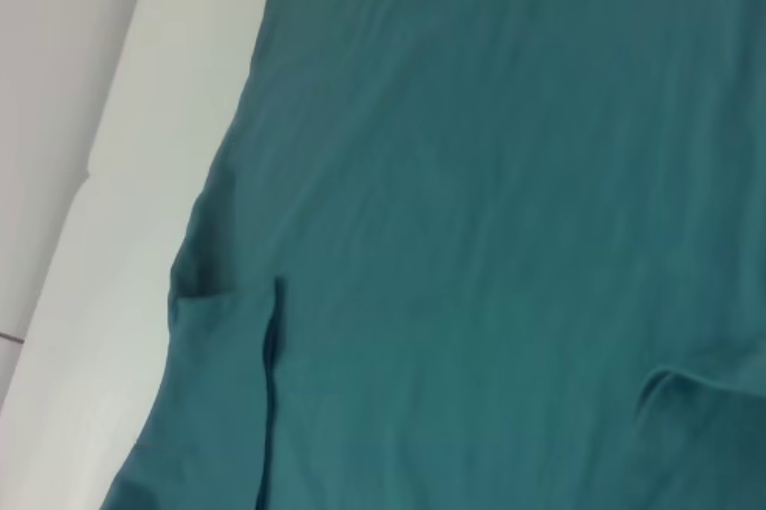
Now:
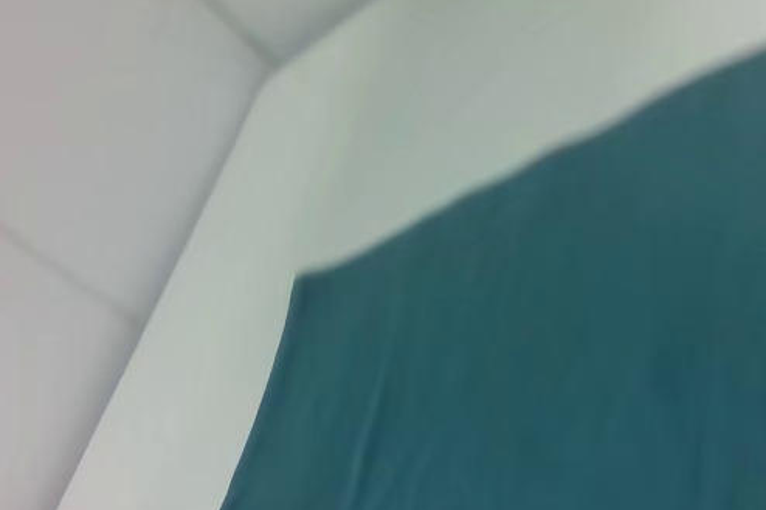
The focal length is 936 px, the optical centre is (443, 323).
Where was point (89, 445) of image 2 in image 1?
[103, 113]
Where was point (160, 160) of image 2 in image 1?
out of view
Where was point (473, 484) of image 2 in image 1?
[462, 77]
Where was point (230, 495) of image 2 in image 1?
[237, 132]
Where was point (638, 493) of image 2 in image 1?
[618, 52]
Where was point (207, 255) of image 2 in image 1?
out of view
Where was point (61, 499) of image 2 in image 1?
[85, 167]
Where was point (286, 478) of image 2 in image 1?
[287, 107]
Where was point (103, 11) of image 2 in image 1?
out of view
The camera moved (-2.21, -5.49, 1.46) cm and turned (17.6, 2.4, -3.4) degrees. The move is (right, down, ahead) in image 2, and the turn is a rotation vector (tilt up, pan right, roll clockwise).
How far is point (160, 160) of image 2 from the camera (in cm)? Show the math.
In image 1: out of view, so can't triangulate
Estimated depth ≈ 101.1 cm
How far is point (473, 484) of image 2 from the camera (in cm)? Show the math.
In image 1: (462, 77)
Lens distortion: small
Corrected for the turn = (462, 77) rotated by (-17.6, -2.4, 3.4) degrees = (428, 370)
Shift in y = 370 - 484 = -114 px
Pixels from centre = 370 - 323 = 47 px
Depth = (focal length × move down - pixels from centre × move ahead) / shift = (936 × (-5.49) - 47 × 1.46) / (-114) = (-5138.64 - 68.62) / (-114) = -5207.26 / (-114) = 45.7 cm
